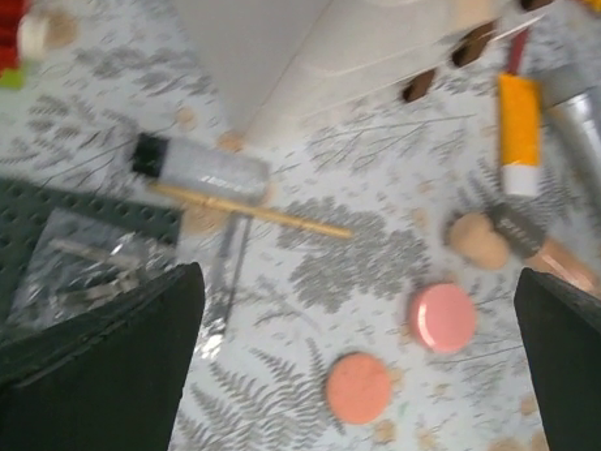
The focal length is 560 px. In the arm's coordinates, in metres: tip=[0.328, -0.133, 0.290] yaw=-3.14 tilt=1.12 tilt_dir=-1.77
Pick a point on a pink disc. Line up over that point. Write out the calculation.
Pink disc: pixel (443, 310)
Spot straight below the gripper: (211, 312)
Gap right in the picture ≈ 0.181 m
Gap up in the picture ≈ 0.004 m
Picture right, in the arm's axes = (cos(yaw), sin(yaw)) = (cos(-3.14), sin(-3.14)) = (-1.000, -0.002)
Picture up, in the arm's axes = (-sin(yaw), cos(yaw)) = (0.002, -1.000)
Move = gap right × picture right + gap up × picture up = 0.181 × (-1.000, -0.002) + 0.004 × (0.002, -1.000) = (-0.181, -0.004) m
Target = tip + move = (0.328, -0.133) + (-0.181, -0.004) = (0.147, -0.137) m
Length of the move = √((-0.181)² + (-0.004)²) = 0.181 m
Lined up before the move (within 0.02 m)? 0.181 ≥ 0.02, so no
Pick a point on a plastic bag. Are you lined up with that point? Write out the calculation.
Plastic bag: pixel (94, 260)
Spot straight below the gripper: (211, 312)
Gap right in the picture ≈ -0.078 m
Gap up in the picture ≈ 0.031 m
Picture right, in the arm's axes = (cos(yaw), sin(yaw)) = (cos(-3.14), sin(-3.14)) = (-1.000, -0.002)
Picture up, in the arm's axes = (-sin(yaw), cos(yaw)) = (0.002, -1.000)
Move = gap right × picture right + gap up × picture up = -0.078 × (-1.000, -0.002) + 0.031 × (0.002, -1.000) = (0.078, -0.031) m
Target = tip + move = (0.328, -0.133) + (0.078, -0.031) = (0.406, -0.164) m
Length of the move = √(0.078² + (-0.031)²) = 0.084 m
Lined up (within 0.02 m)? 0.084 ≥ 0.02, so no
